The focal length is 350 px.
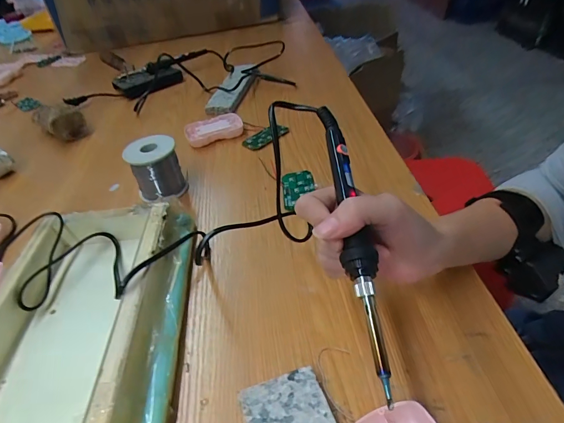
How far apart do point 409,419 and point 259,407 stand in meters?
0.09

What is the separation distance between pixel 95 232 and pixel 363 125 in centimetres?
42.1

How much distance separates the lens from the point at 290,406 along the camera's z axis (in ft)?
0.76

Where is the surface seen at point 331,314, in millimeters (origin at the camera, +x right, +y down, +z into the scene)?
(41, 87, 298)

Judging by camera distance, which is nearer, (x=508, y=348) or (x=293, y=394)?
(x=293, y=394)

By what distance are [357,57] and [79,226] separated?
990 mm

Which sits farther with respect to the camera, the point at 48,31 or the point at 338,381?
the point at 48,31

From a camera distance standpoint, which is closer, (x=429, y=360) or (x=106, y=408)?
(x=106, y=408)

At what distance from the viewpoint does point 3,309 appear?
0.910 ft

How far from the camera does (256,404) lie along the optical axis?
23.3 cm

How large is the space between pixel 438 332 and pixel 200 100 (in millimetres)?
602

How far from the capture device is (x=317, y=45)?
42.81 inches

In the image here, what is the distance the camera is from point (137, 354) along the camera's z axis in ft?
0.80

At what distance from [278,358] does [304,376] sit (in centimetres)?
3.4

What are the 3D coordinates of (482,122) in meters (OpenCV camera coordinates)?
(1.058, -0.469, 1.936)

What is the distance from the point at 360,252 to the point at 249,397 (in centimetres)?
12.4

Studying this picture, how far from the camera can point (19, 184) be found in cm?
52.5

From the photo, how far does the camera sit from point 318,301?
12.20 inches

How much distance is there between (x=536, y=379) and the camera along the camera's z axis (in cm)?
25.2

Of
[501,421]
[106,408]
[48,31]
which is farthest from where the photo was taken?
[48,31]

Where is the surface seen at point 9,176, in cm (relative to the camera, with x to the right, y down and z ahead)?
(-42.0, -5.4, 51.3)

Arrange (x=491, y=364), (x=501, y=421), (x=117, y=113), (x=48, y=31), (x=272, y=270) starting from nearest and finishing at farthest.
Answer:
1. (x=501, y=421)
2. (x=491, y=364)
3. (x=272, y=270)
4. (x=117, y=113)
5. (x=48, y=31)

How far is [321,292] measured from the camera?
317 mm
